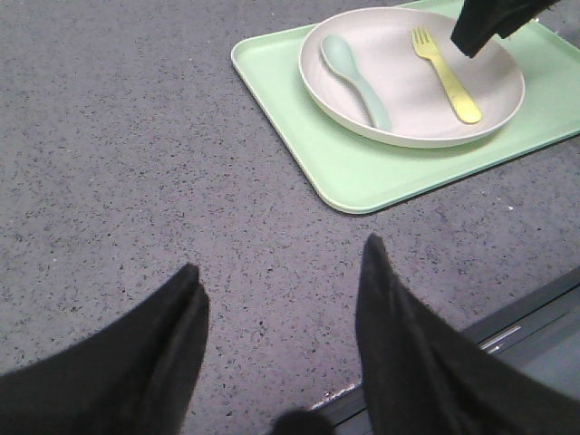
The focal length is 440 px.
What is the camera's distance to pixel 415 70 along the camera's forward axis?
1.598 feet

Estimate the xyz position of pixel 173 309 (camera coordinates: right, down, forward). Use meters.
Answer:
(-0.025, 0.023, 0.093)

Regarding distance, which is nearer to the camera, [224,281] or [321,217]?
[224,281]

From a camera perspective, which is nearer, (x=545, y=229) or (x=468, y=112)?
(x=545, y=229)

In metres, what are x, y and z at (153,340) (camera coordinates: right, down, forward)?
(-0.025, 0.026, 0.081)

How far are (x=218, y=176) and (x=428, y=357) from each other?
32.1 cm

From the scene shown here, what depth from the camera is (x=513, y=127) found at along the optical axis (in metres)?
0.436

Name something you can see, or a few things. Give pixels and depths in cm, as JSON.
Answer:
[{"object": "countertop", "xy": [118, 136], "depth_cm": 41.3}]

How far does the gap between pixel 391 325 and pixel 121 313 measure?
252 millimetres

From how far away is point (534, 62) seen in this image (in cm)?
50.9

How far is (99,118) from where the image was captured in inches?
16.82

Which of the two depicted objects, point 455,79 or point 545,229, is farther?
point 455,79

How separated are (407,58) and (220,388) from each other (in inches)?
15.52

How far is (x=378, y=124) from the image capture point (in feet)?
1.335

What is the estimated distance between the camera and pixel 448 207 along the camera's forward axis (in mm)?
371

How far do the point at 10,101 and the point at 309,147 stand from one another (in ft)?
0.974

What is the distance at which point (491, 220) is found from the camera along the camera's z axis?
1.194 feet

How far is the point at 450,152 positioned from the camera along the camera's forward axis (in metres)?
0.410
